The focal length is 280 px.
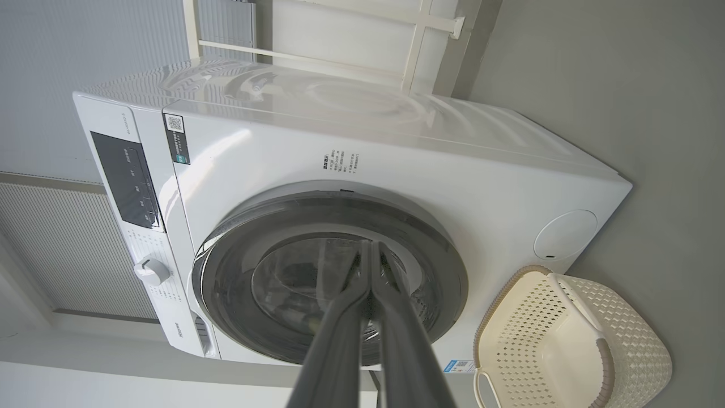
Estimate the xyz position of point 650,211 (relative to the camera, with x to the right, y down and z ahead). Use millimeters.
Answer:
(421, 11, 386)

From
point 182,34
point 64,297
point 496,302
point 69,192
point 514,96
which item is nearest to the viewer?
point 496,302

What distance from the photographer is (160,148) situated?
13.69 inches

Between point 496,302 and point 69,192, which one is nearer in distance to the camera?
point 496,302

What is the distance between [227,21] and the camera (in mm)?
855

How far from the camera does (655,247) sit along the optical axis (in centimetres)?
37.7

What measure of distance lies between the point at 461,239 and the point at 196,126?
40.7 cm

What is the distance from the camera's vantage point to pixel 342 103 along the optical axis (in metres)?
0.44

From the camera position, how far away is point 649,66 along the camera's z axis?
40.1 cm

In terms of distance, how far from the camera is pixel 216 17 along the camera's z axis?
84.6cm

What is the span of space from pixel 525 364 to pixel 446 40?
1.00 m

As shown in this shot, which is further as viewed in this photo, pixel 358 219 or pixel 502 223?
pixel 502 223

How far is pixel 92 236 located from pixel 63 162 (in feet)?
1.15

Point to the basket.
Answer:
(566,351)

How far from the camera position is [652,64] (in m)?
0.40

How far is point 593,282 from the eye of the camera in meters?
0.40

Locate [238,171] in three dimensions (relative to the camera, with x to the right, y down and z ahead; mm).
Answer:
(-163, -43, 366)

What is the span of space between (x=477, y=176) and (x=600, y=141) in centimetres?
28.9

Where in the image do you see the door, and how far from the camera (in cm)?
(441, 271), 41.1 cm
